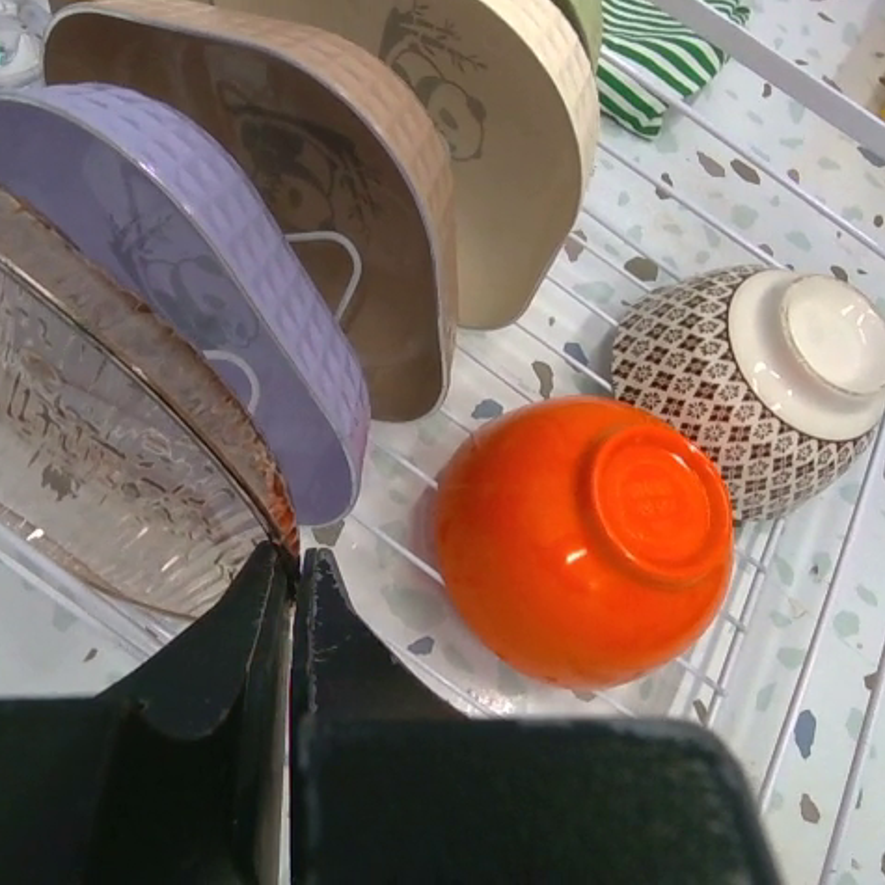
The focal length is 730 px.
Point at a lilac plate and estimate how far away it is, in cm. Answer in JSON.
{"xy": [215, 299], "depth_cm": 22.5}
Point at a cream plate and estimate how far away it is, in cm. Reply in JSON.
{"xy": [494, 131], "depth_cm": 24.6}
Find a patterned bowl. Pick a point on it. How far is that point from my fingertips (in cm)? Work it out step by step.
Where the fingertips would meet: pixel (297, 563), depth: about 14.8 cm
Patterned bowl: pixel (755, 371), depth: about 27.2 cm
Forward = object depth - fingertip depth = 27.2 - 14.8 = 12.4 cm
Right of the fingertips: about 16.6 cm
Down from the fingertips: about -5.2 cm
Straight-line distance = sqrt(forward^2 + right^2 + down^2) = sqrt(12.4^2 + 16.6^2 + (-5.2)^2) = 21.4 cm
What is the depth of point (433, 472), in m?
0.311
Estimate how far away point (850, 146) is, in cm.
44.8
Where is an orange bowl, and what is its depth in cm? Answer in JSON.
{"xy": [587, 541], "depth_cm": 22.9}
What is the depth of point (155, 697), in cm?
7.6
